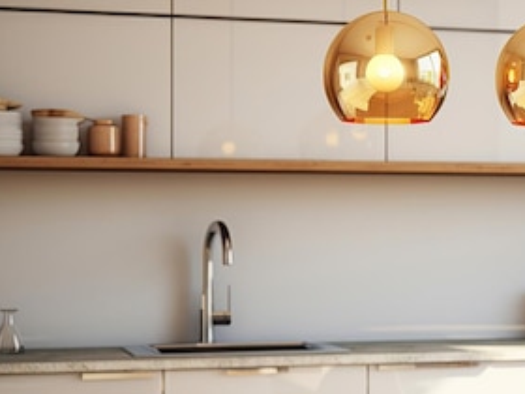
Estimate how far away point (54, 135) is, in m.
4.625
